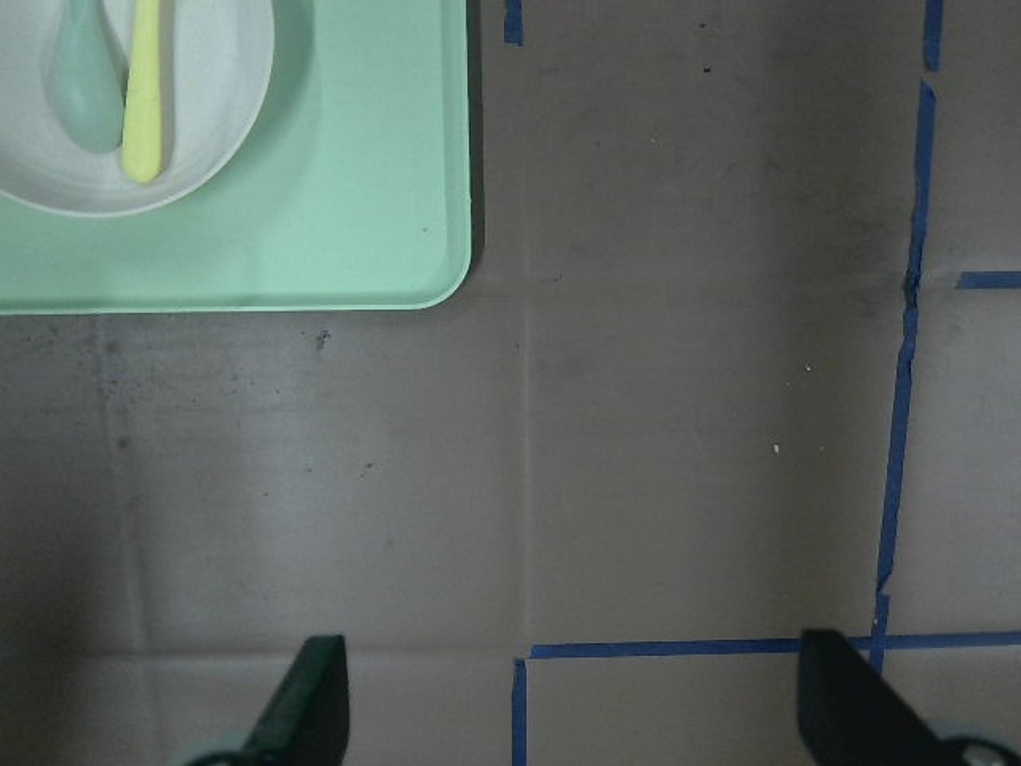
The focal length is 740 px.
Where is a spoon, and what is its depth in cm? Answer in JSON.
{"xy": [83, 71], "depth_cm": 40.0}
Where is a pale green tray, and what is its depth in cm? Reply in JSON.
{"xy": [339, 208], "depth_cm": 42.1}
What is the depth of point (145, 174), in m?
0.41
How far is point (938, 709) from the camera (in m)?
0.50
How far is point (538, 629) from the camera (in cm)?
47.8
